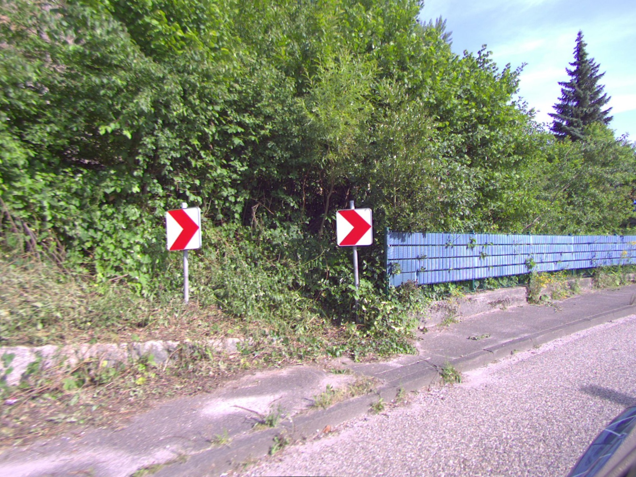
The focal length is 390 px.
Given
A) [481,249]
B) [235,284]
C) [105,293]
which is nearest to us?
[105,293]

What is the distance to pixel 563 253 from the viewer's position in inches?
376

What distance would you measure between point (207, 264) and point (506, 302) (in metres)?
5.43

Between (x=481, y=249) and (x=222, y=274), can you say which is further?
(x=481, y=249)

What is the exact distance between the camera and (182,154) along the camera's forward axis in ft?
19.8

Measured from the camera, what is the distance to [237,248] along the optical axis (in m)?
6.16

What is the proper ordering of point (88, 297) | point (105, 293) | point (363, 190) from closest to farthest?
point (88, 297)
point (105, 293)
point (363, 190)

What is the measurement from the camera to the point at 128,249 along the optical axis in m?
4.92

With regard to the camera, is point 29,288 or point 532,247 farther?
point 532,247

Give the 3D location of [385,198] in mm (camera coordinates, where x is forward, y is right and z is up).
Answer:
(6614, 1115, 650)

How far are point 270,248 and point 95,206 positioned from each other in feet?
9.39

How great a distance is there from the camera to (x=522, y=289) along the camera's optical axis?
7.90 metres

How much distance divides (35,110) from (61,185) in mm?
841

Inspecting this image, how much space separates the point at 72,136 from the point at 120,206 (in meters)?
0.96

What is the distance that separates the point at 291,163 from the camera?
614 cm

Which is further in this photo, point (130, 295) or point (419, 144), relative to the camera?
point (419, 144)

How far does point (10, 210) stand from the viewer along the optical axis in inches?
157

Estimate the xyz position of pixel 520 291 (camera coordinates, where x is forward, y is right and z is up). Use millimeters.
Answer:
(7882, 3923, -983)

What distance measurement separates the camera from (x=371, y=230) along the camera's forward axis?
223 inches

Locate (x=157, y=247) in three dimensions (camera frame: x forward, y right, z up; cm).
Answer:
(514, -213, -12)

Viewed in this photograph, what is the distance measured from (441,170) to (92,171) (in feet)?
17.5

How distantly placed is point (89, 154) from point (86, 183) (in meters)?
0.48

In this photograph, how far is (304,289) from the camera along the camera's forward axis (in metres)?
6.50
